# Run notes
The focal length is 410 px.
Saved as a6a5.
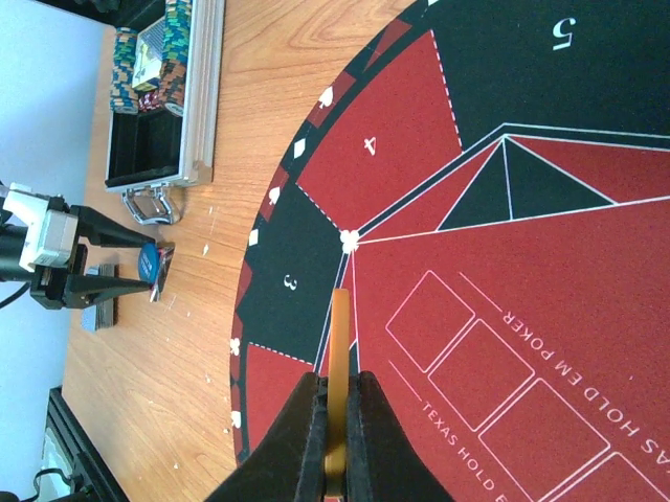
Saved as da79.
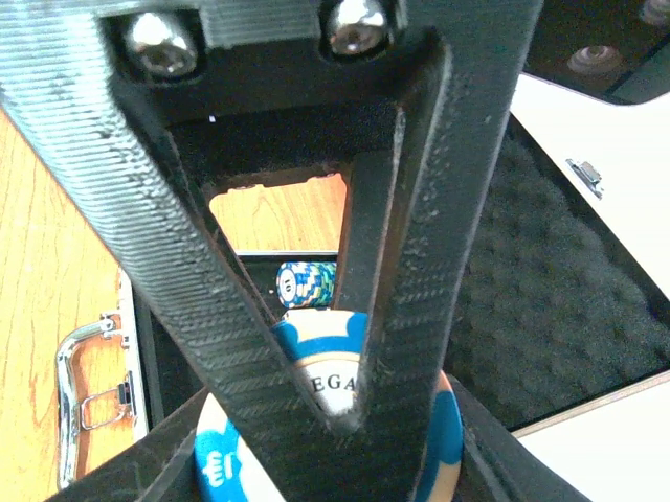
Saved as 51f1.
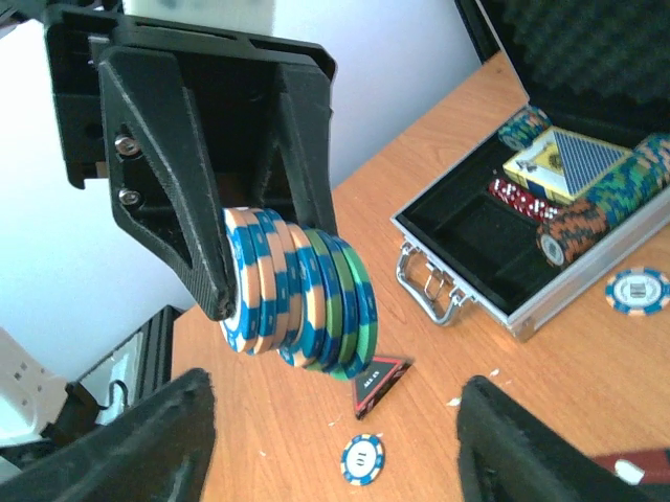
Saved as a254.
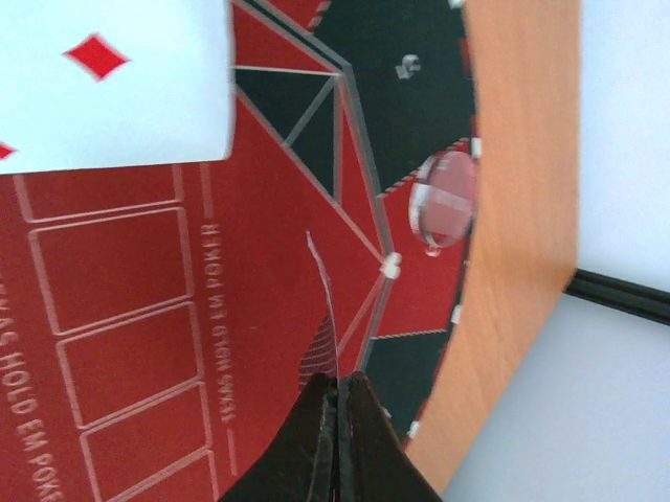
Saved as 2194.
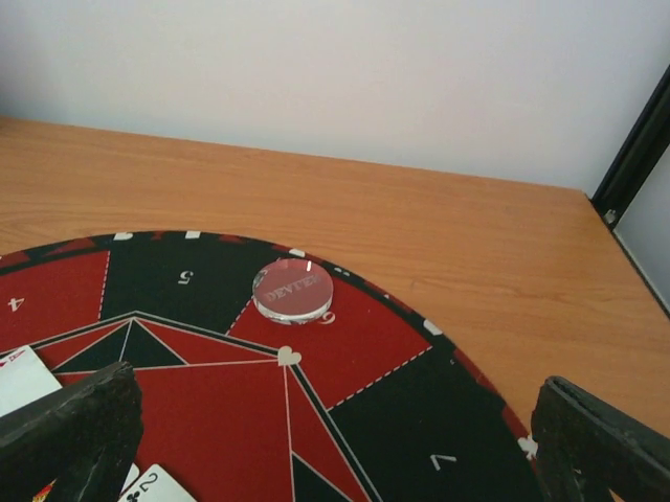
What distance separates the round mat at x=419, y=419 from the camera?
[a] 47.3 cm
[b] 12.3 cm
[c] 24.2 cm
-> c
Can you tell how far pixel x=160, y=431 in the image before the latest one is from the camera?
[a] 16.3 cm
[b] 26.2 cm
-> a
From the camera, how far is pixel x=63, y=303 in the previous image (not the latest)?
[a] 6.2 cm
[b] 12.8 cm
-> b
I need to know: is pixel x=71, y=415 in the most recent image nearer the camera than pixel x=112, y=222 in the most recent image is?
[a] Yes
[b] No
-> a
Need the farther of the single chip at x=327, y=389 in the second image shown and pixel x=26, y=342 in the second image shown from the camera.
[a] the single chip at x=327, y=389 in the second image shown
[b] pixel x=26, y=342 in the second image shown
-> b
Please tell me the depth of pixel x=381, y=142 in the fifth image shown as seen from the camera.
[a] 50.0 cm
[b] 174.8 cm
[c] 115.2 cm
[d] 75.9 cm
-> a
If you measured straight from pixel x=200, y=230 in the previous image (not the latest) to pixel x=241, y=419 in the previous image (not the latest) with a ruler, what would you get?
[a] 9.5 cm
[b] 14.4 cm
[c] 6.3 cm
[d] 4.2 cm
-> a
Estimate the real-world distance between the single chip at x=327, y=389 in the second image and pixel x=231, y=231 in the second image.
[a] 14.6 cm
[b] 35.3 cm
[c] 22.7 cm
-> b
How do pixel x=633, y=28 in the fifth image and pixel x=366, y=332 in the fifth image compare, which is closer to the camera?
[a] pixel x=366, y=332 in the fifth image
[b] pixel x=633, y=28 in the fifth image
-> a
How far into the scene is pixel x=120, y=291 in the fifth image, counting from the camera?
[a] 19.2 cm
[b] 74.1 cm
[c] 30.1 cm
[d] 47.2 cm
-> c
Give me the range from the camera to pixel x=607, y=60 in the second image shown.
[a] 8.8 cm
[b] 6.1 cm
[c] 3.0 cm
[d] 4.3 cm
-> a
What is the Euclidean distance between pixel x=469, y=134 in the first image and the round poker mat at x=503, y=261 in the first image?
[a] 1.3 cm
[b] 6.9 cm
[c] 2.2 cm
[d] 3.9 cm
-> b
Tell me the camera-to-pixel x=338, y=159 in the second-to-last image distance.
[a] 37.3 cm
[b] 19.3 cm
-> b
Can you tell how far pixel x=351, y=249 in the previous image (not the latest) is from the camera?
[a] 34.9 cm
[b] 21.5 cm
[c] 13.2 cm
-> b
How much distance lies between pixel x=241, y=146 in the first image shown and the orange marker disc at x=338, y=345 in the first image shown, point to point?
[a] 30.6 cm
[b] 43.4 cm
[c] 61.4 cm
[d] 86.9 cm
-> a
